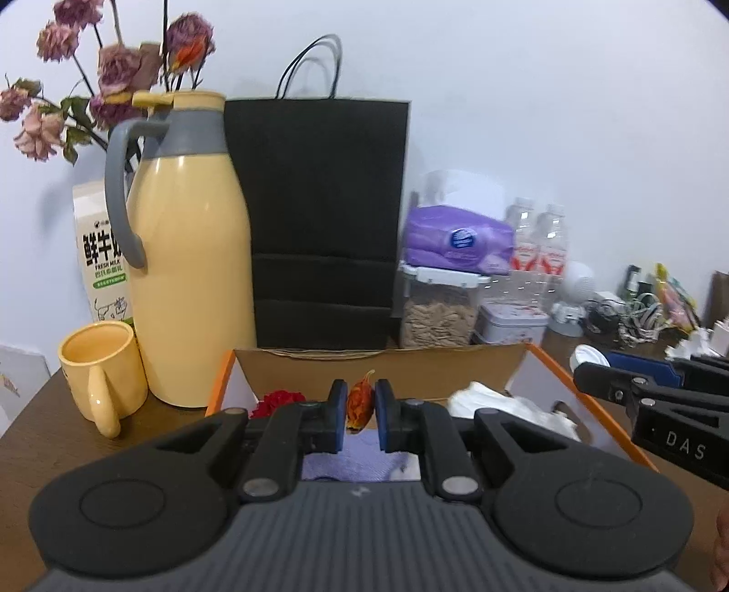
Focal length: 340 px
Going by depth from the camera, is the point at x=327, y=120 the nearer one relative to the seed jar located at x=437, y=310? yep
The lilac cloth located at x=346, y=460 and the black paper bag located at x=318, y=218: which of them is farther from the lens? black paper bag
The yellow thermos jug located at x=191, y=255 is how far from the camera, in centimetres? 26.8
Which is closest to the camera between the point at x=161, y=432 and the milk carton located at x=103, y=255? point at x=161, y=432
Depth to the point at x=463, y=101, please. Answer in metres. 0.449
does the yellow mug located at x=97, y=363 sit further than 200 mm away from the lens yep
